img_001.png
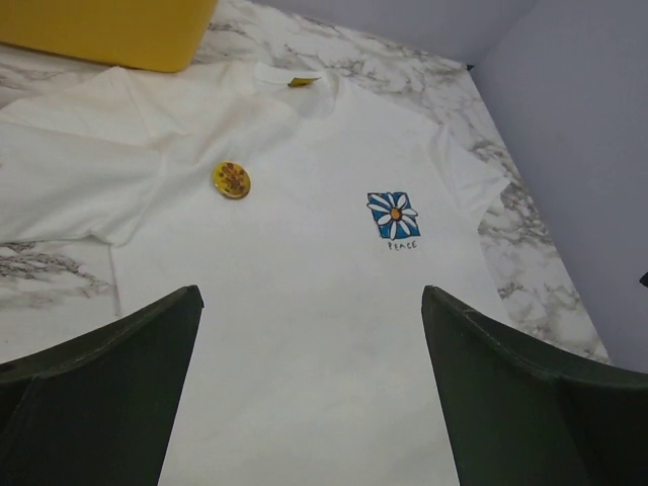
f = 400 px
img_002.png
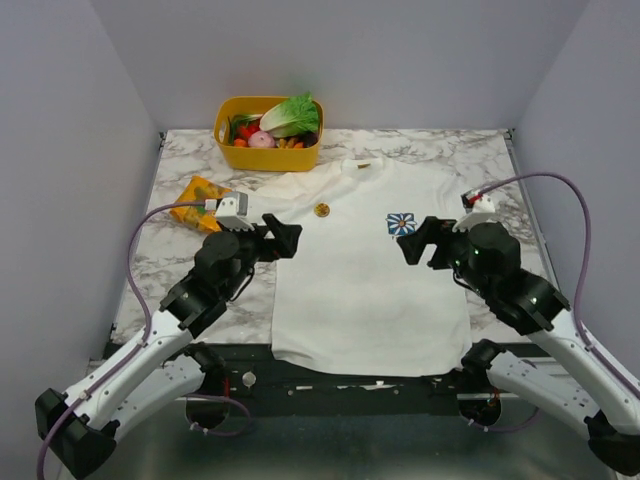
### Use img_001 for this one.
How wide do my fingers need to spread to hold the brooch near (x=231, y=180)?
1.6 in

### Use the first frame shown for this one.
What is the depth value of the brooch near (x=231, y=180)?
Estimated at 17.0 in.

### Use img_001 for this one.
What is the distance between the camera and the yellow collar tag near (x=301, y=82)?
Roughly 21.9 in from the viewpoint.

